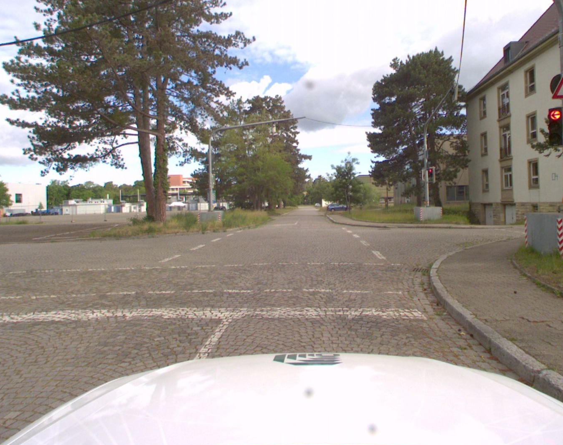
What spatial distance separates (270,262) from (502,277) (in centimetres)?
536

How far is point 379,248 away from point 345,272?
15.1 feet

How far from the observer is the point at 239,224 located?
87.0 ft

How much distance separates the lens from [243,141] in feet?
180

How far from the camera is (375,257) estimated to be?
11008 millimetres

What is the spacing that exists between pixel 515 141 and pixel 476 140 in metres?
7.83

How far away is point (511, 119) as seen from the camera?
32.3 metres

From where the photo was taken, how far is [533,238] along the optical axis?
9.40 m

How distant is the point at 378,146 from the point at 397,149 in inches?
86.2

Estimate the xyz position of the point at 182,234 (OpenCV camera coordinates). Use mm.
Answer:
(-5343, 618, 22477)

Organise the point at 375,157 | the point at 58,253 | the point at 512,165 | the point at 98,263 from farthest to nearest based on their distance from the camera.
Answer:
the point at 375,157, the point at 512,165, the point at 58,253, the point at 98,263

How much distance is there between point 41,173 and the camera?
26665 mm

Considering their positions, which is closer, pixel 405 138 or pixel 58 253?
pixel 58 253

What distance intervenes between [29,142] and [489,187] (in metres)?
36.5

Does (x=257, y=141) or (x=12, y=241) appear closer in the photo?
(x=12, y=241)

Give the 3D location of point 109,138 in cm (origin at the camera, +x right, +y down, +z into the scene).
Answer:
(-1293, -630, 3122)

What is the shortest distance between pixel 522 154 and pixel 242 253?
92.1ft

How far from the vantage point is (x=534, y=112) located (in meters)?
29.0

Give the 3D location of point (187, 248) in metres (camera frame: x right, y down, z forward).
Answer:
(-3.36, 0.90, 14.95)

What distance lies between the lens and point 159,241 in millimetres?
18839

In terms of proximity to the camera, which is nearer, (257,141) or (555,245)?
(555,245)

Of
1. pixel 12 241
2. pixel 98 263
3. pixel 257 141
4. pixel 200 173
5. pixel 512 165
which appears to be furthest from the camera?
pixel 200 173

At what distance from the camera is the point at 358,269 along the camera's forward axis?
30.4 feet
